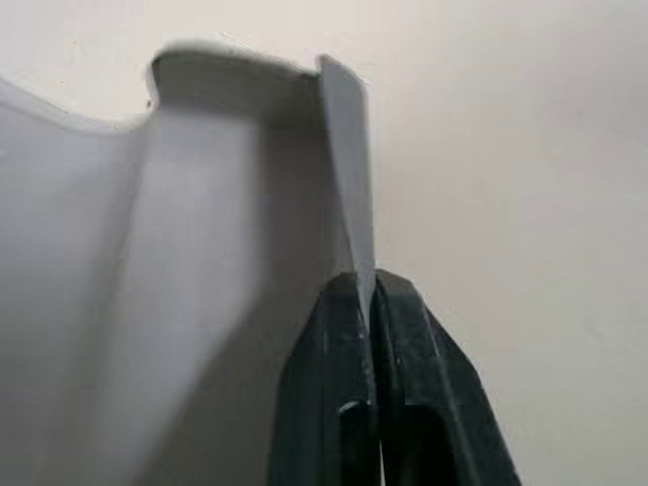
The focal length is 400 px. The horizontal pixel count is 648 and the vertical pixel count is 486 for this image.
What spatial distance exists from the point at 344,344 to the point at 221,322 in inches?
1.69

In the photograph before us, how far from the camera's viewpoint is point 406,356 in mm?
63

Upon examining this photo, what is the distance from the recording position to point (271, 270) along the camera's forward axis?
0.10m

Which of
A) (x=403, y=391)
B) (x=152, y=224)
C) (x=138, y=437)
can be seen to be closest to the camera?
(x=403, y=391)

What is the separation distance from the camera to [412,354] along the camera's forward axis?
0.209 feet

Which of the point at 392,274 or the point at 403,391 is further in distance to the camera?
the point at 392,274

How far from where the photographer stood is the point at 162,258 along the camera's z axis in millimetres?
104

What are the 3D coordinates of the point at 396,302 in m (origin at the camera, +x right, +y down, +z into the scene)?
(0.013, 0.010, 0.074)

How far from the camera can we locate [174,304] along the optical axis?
0.10 metres

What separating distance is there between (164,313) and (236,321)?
19 mm

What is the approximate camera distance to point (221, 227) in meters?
0.11

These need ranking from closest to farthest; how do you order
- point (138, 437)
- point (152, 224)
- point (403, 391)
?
point (403, 391), point (138, 437), point (152, 224)

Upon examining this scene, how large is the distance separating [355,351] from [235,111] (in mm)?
84

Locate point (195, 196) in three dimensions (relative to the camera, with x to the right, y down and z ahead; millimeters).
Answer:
(-36, -14, 111)

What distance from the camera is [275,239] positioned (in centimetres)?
10.6

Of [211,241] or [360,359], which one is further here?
[211,241]

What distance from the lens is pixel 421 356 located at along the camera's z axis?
0.209ft

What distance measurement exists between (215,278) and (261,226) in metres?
0.02

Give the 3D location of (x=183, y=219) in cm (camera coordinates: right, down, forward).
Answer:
(-3.9, -0.7, 10.8)

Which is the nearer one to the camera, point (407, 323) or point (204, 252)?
point (407, 323)

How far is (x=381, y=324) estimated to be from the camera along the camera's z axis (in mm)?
71

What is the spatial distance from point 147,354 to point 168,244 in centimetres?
2.9
